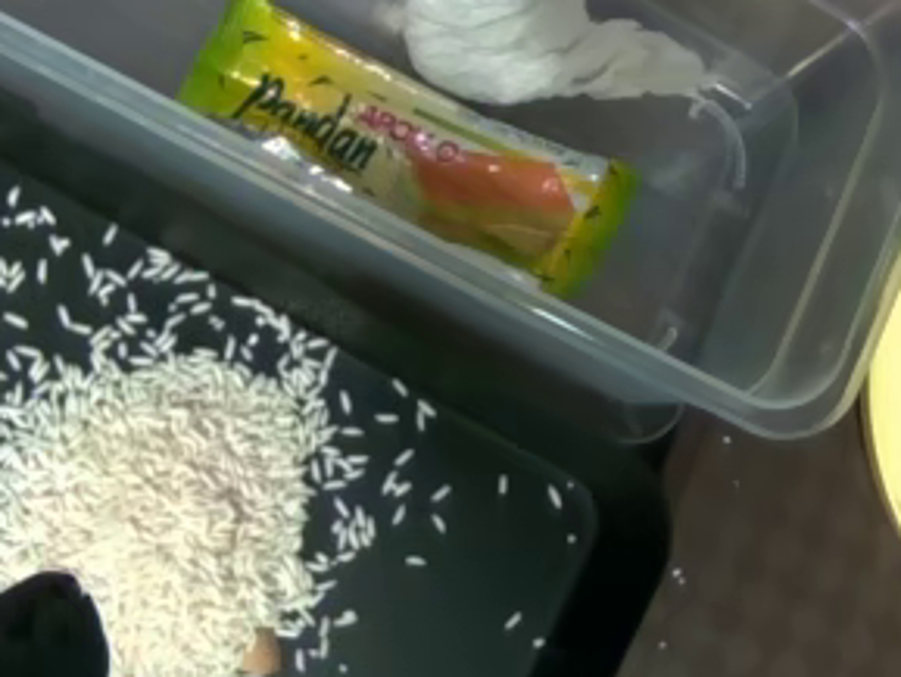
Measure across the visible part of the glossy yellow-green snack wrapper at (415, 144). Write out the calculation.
True span ~ 13.3 cm
Opposite edges: (208, 41), (606, 240)
Span in the image = sqrt((606 - 208)**2 + (240 - 41)**2) = 445 px
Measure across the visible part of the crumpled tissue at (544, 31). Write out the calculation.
True span ~ 8.5 cm
Opposite edges: (400, 27), (667, 36)
Span in the image = sqrt((667 - 400)**2 + (36 - 27)**2) = 267 px
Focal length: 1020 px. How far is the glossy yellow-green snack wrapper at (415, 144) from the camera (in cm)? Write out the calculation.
Depth = focal length * true span / span in the image = 1020 * 13.3 / 445 = 30.5 cm
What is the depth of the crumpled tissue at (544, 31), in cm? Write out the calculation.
Depth = focal length * true span / span in the image = 1020 * 8.5 / 267 = 32.5 cm
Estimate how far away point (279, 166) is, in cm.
22.3
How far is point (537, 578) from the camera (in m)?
0.309
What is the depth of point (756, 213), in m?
0.339
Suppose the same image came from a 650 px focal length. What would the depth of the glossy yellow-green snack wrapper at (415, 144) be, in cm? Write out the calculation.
Depth = focal length * true span / span in the image = 650 * 13.3 / 445 = 19.4 cm
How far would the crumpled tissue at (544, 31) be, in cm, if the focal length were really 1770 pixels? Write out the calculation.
Depth = focal length * true span / span in the image = 1770 * 8.5 / 267 = 56.3 cm
